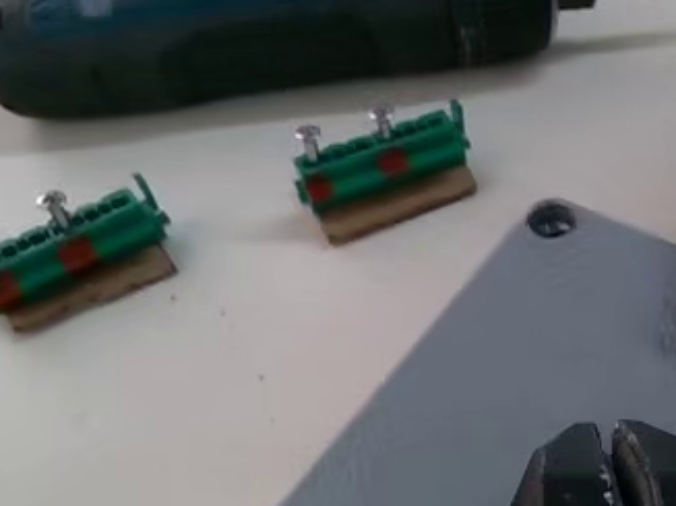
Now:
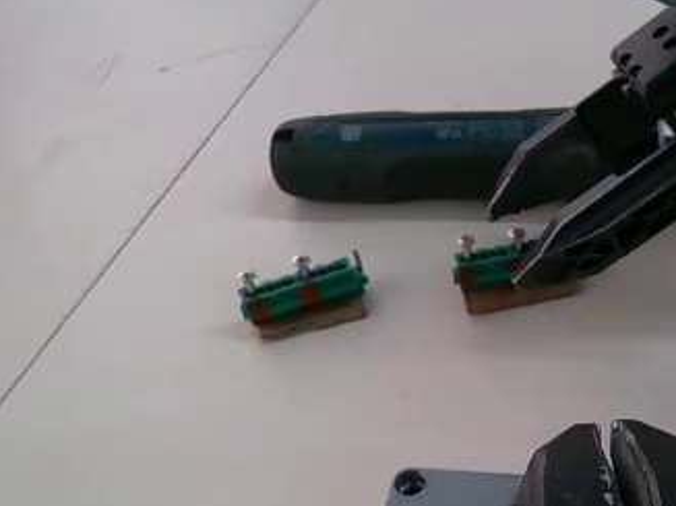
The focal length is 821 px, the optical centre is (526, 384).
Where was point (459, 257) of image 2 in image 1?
[303, 160]
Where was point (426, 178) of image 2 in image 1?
[226, 62]
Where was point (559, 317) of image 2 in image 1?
[458, 227]
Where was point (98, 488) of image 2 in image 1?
out of view
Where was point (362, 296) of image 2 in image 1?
[163, 243]
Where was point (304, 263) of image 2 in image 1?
[58, 204]
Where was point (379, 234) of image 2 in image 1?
[173, 150]
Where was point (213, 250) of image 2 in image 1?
out of view
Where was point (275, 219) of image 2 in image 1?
[11, 154]
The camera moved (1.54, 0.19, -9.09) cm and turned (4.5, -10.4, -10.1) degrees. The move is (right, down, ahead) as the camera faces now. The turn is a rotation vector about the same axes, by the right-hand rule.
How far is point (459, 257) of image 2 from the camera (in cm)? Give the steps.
In image 1: (303, 160)
Lens distortion: small
Without the rotation = (303, 160) rotated by (-4.5, 10.4, 10.1) degrees = (494, 212)
Disparity in y = 212 - 257 = -45 px
Pixels from centre = 212 - 384 = -172 px
Depth = (focal length * move down - pixels from centre * move ahead) / disparity = (821 * 0.19 - (-172) * (-9.09)) / (-45) = (155.99 - 1563.48) / (-45) = -1407.49 / (-45) = 31.3 cm
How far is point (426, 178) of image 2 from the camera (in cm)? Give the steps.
In image 1: (226, 62)
Lens distortion: small
Without the rotation = (226, 62) rotated by (-4.5, 10.4, 10.1) degrees = (442, 114)
Disparity in y = 114 - 178 = -64 px
Pixels from centre = 114 - 384 = -270 px
Depth = (focal length * move down - pixels from centre * move ahead) / disparity = (821 * 0.19 - (-270) * (-9.09)) / (-64) = (155.99 - 2454.3) / (-64) = -2298.31 / (-64) = 35.9 cm
